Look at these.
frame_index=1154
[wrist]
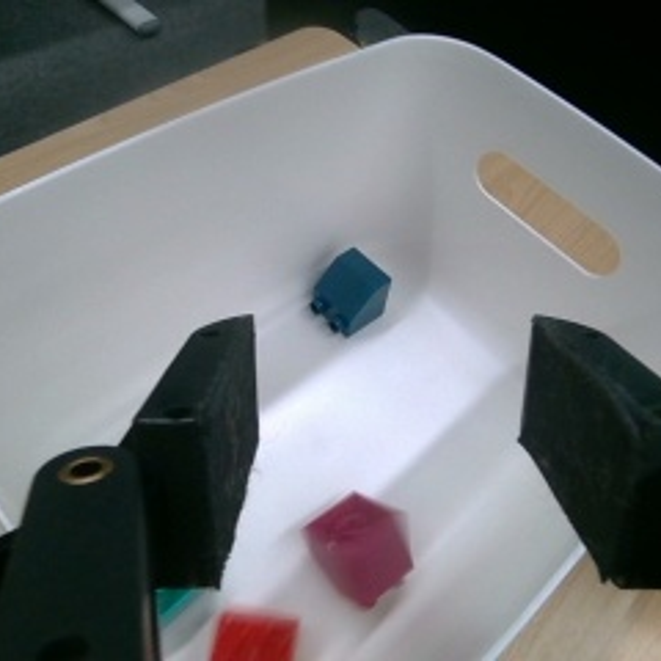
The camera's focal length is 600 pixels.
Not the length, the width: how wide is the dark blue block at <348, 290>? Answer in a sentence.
A gripper closing on the dark blue block at <348, 290> needs an opening of about 4.0 centimetres.

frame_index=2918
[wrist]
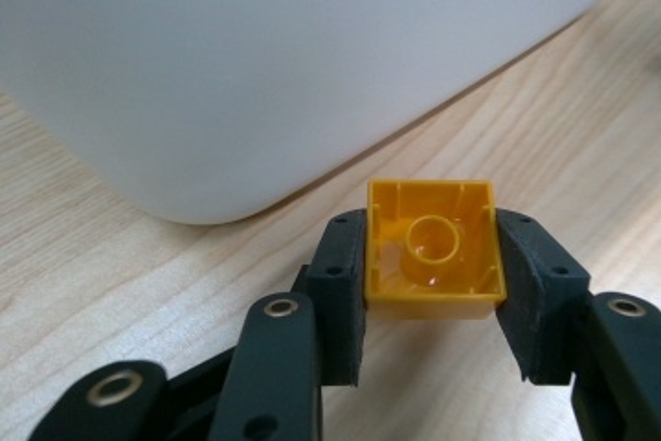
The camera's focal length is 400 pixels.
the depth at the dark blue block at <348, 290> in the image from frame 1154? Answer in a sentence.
Relative to the camera, the dark blue block at <348, 290> in the image from frame 1154 sits at a depth of 32.9 centimetres.

